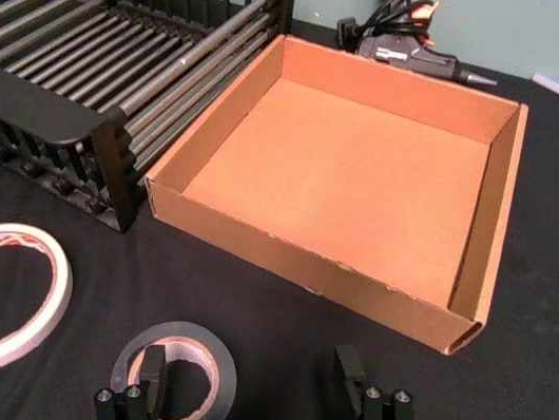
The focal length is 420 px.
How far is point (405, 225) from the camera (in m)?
0.28
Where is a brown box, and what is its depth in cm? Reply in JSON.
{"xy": [353, 174], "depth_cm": 31.2}
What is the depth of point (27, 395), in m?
0.21
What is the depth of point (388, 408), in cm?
15.2
